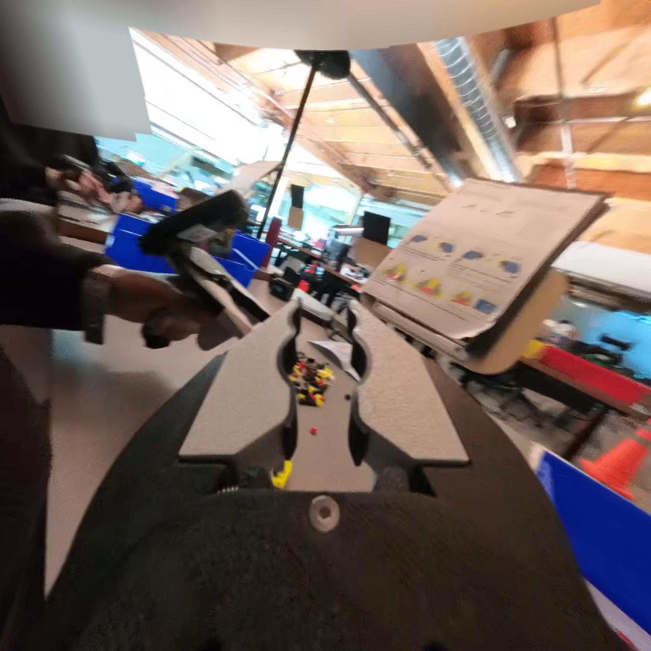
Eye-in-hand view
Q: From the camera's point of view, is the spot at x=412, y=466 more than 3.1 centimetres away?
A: Yes
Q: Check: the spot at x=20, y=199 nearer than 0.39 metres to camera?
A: No
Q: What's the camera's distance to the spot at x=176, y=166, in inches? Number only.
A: 151.6
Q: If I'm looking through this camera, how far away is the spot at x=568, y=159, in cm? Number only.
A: 337.8
